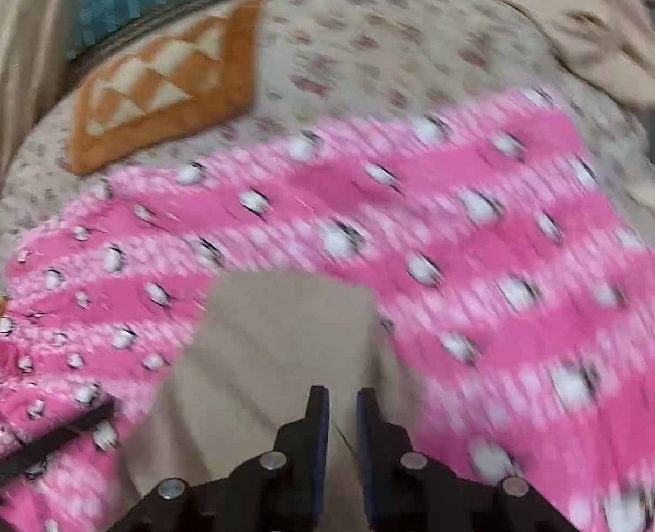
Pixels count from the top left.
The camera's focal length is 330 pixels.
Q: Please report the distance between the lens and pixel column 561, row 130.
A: 35.5 centimeters
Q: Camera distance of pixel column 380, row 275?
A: 41.1 centimeters
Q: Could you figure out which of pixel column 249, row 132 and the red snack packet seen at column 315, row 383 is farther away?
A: I don't see the red snack packet anywhere in the frame.
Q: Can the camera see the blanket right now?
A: yes
